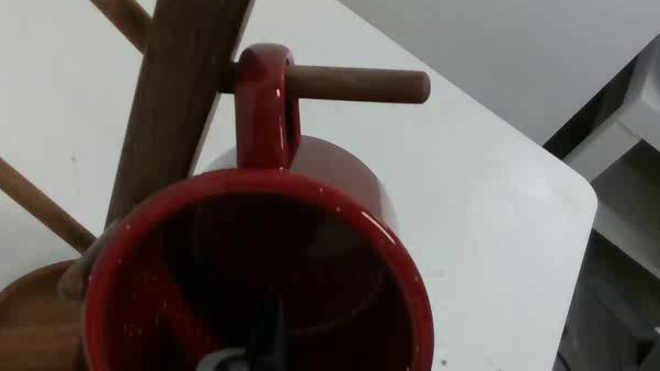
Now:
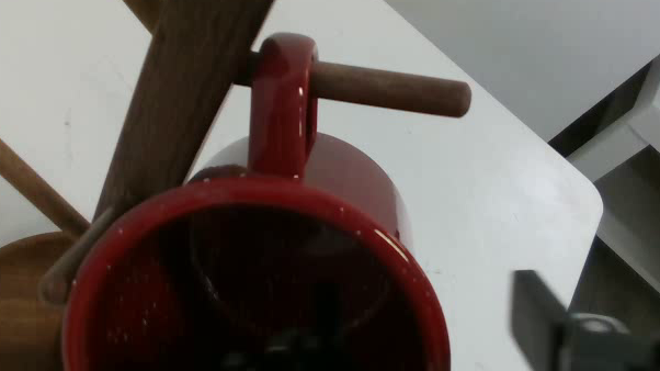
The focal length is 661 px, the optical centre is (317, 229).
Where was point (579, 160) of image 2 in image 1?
[575, 160]
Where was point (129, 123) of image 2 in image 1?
[129, 137]
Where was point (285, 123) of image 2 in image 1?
[266, 121]
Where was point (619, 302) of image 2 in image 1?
[632, 299]
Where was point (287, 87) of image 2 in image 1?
[266, 90]
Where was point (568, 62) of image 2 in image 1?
[554, 65]
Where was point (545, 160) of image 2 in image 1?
[537, 161]
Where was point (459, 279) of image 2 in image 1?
[462, 279]
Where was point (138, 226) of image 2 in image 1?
[143, 221]
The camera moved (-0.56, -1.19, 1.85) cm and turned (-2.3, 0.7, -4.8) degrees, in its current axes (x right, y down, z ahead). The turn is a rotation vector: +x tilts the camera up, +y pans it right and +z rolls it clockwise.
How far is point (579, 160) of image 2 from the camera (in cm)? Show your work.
In image 1: (575, 160)
Lens distortion: small
Without the rotation = (575, 160) rotated by (2.3, -0.7, 4.8) degrees = (573, 155)
Parallax in x = 573 − 579 = -6 px, too small to triangulate
Depth by eye ≈ 131.4 cm
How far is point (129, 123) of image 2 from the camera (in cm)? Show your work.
In image 1: (129, 137)
Lens distortion: small
Without the rotation = (129, 137) rotated by (2.3, -0.7, 4.8) degrees = (128, 93)
Parallax in y = 93 − 123 = -30 px
Pixels from centre = 93 − 229 = -136 px
Depth = (focal length × move down − pixels from centre × move ahead) ÷ parallax = (661 × (-1.19) − (-136) × 1.85) ÷ (-30) = (-786.59 − (-251.6)) ÷ (-30) = -534.99 ÷ (-30) = 17.8 cm
